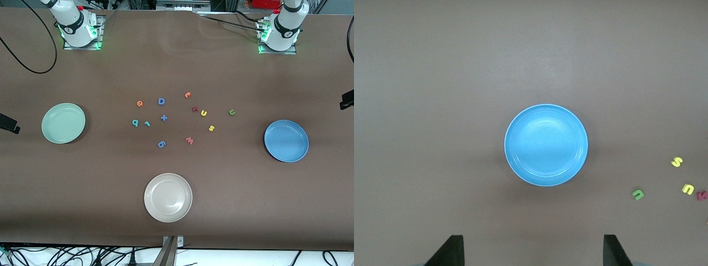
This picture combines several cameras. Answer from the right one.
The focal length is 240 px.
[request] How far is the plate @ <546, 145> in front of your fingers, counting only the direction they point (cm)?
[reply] 42.0
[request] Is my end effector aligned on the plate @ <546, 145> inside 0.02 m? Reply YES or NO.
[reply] NO.
